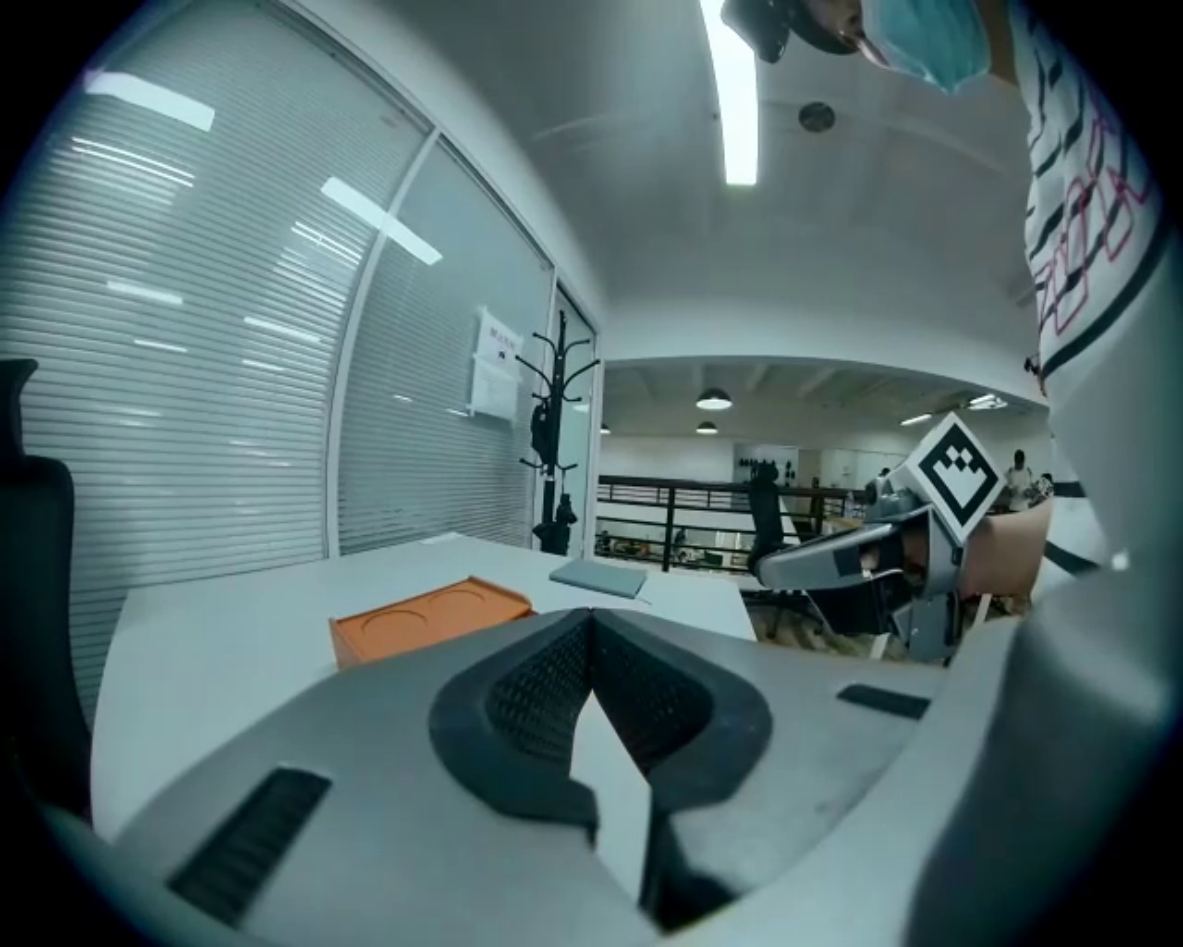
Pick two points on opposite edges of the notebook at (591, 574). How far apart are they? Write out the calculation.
Physical span ~ 21.8 cm
Opposite edges: (560, 567), (642, 585)
Apparent span = sqrt((642 - 560)**2 + (585 - 567)**2) = 84 px
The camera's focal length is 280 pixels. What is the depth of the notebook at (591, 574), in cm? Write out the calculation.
Distance from the camera = focal length * physical span / apparent span = 280 * 21.8 / 84 = 72.7 cm
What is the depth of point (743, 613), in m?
0.516
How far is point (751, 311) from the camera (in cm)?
220.4
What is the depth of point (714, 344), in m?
2.353
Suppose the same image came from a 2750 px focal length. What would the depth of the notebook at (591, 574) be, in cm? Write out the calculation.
Distance from the camera = focal length * physical span / apparent span = 2750 * 21.8 / 84 = 713.7 cm
